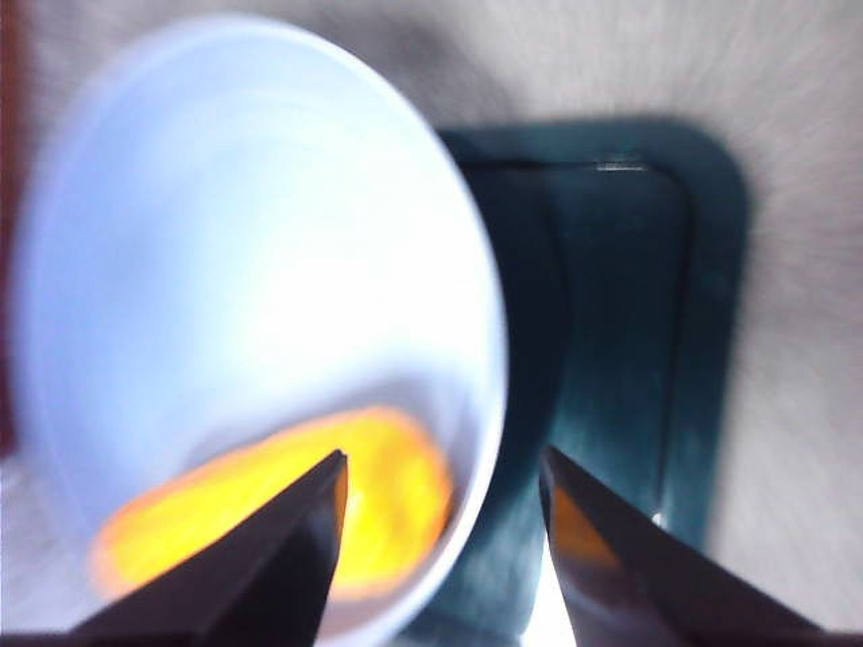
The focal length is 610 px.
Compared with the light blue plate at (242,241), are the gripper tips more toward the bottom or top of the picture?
bottom
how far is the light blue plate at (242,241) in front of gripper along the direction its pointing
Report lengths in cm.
11.4
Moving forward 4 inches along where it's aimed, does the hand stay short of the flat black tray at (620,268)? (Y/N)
N
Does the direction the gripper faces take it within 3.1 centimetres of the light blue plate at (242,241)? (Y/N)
N
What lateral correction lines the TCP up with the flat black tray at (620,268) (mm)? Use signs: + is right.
48
